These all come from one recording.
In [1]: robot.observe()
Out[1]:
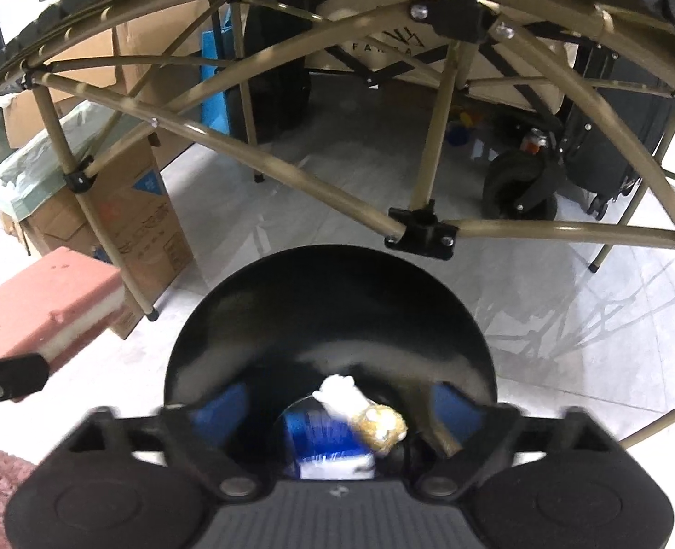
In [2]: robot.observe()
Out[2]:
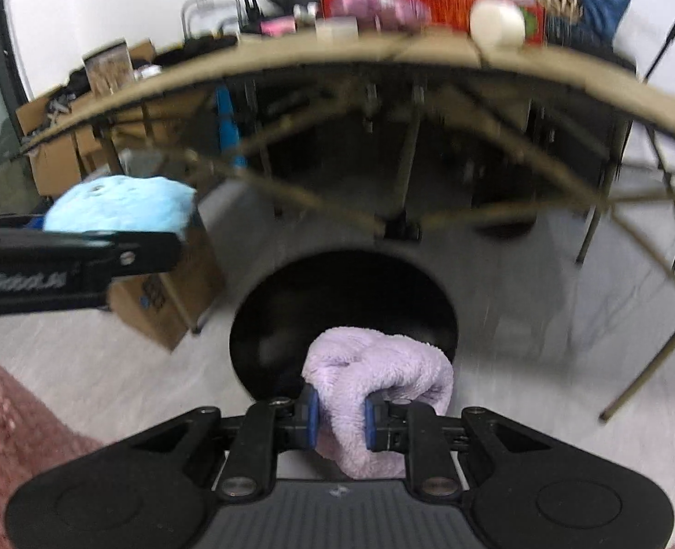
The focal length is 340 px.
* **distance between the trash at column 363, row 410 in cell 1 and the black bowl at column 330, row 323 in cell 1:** 12.6 centimetres
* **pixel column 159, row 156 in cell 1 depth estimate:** 86.9 centimetres
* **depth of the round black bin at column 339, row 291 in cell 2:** 43.4 centimetres
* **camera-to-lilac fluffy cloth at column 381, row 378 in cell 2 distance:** 11.7 centimetres
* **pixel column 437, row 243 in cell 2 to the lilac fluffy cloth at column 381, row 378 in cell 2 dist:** 74.6 centimetres
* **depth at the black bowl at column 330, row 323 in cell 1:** 34.0 centimetres
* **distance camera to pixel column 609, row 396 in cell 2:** 46.6 centimetres
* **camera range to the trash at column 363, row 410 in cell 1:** 38.3 centimetres
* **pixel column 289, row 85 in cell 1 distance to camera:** 67.5 centimetres
